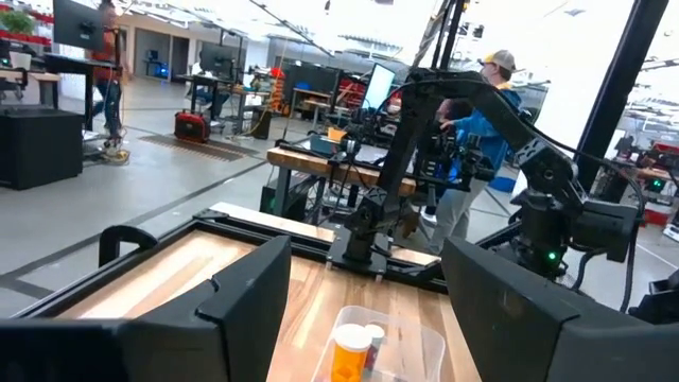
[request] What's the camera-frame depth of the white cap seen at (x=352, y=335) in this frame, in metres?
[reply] Somewhere near 0.421 m.
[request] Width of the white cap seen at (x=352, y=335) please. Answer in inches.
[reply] About 1.8 in across.
